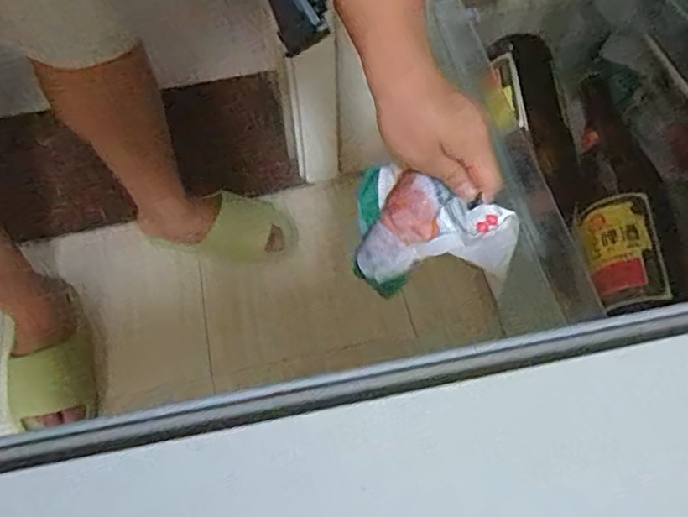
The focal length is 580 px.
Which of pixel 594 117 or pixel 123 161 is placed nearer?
pixel 594 117

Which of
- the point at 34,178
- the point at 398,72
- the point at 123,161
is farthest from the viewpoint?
the point at 34,178

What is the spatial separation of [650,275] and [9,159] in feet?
3.103

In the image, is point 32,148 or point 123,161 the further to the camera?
point 32,148

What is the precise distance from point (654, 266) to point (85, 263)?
80.1 centimetres

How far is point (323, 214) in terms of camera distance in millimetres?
946

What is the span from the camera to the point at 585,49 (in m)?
0.595

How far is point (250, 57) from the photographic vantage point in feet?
3.940

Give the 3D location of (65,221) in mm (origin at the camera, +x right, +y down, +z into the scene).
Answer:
(-455, -60, 946)

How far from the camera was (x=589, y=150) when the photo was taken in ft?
1.696

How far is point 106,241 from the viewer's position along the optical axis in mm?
927

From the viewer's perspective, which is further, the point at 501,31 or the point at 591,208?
the point at 501,31

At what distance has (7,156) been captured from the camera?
0.944 metres

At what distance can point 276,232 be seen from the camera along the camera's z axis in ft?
2.984

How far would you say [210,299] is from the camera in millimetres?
881

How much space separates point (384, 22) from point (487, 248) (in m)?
0.173

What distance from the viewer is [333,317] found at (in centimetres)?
85.7

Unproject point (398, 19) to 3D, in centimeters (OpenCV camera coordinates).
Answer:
(3.7, -15.9, 38.6)

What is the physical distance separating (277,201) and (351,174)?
0.447 ft

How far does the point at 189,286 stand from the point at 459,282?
41.3 centimetres

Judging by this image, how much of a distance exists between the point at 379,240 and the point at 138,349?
0.521 meters

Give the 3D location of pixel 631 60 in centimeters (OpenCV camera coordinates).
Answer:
(28.0, -19.3, 56.2)

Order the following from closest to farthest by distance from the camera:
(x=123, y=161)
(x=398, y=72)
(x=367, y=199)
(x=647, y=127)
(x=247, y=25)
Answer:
(x=398, y=72) < (x=367, y=199) < (x=647, y=127) < (x=123, y=161) < (x=247, y=25)
